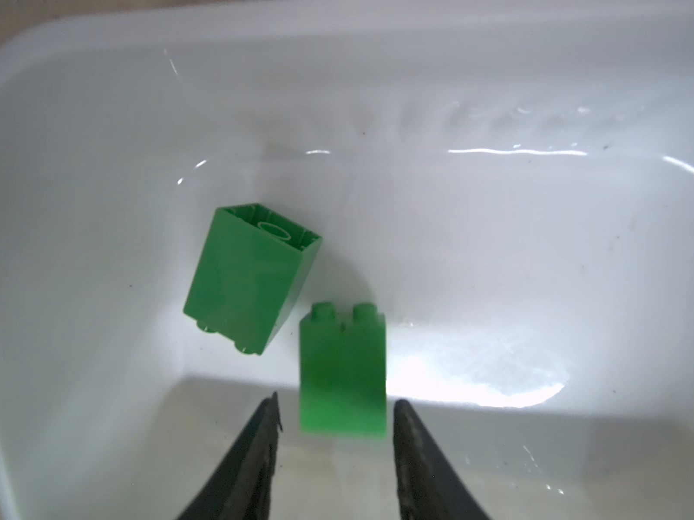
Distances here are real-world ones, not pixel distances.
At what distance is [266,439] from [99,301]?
0.079 metres

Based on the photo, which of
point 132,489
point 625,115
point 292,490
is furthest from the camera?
point 292,490

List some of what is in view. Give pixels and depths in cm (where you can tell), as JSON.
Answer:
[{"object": "glossy green studded plastic brick", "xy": [342, 374], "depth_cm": 11.5}, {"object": "glossy white rounded tub", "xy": [71, 134]}]

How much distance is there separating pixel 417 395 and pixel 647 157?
0.118m

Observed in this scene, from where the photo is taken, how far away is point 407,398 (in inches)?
5.26

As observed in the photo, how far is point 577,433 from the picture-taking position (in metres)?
0.127

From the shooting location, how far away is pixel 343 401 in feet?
0.383

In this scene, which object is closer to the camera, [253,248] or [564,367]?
[253,248]

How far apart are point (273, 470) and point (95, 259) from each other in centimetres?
9.0

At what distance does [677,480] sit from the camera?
0.117 m

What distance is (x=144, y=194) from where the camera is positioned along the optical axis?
108 mm

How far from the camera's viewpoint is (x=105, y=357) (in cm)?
10.7

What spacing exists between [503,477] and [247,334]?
12.8 centimetres

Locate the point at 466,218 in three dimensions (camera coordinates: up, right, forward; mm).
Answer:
(16, 47, 115)

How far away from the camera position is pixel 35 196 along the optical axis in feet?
0.251

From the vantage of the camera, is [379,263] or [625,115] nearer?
[625,115]

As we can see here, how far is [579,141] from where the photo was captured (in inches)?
3.97

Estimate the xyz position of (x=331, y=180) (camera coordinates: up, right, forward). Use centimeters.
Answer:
(3.0, -0.7, 11.7)
